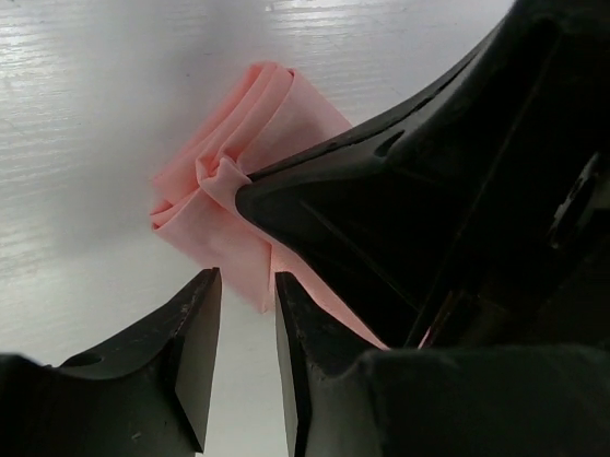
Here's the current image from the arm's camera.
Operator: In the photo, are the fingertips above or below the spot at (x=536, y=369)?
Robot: Above.
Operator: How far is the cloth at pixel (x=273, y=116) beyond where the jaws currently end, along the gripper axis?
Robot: 5.8cm.
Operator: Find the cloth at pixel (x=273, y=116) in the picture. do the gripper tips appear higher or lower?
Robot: Lower.
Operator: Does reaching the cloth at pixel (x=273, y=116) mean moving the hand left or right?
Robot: Right.
